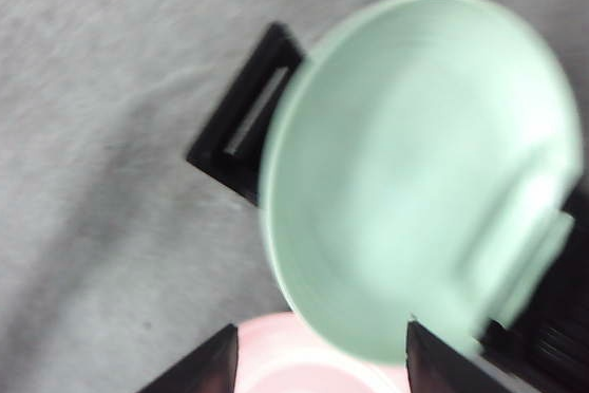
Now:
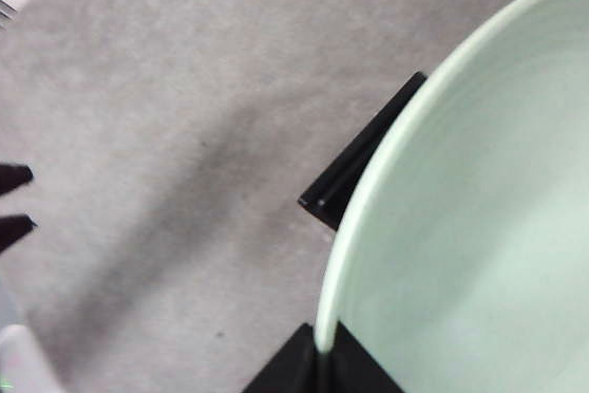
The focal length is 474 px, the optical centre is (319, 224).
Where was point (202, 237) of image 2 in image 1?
[118, 235]
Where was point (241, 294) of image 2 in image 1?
[162, 279]
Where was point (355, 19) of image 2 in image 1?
[231, 7]
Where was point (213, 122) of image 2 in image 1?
[116, 126]
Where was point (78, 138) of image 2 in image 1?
out of view
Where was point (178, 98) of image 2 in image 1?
[80, 112]
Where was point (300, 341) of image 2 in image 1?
on the gripper
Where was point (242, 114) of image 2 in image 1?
[141, 113]
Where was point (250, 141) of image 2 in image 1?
[152, 135]
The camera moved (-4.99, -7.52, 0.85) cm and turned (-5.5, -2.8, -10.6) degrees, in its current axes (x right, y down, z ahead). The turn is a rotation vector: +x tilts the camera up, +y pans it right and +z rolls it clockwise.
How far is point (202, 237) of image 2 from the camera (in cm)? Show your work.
In image 1: (118, 235)
Lens distortion: small
With the camera's turn undone = (118, 235) rotated by (5.5, 2.8, 10.6) degrees = (149, 155)
Disparity in y = 155 - 237 = -82 px
Pixels from centre = 155 - 224 = -69 px
Depth = (focal length * move down - pixels from centre * move ahead) / disparity = (474 * (-7.52) - (-69) * 0.85) / (-82) = (-3564.48 - (-58.65)) / (-82) = -3505.83 / (-82) = 42.8 cm
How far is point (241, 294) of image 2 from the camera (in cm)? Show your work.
In image 1: (162, 279)
Lens distortion: small
With the camera's turn undone = (162, 279) rotated by (5.5, 2.8, 10.6) degrees = (185, 206)
Disparity in y = 206 - 294 = -88 px
Pixels from centre = 206 - 224 = -18 px
Depth = (focal length * move down - pixels from centre * move ahead) / disparity = (474 * (-7.52) - (-18) * 0.85) / (-88) = (-3564.48 - (-15.3)) / (-88) = -3549.18 / (-88) = 40.3 cm
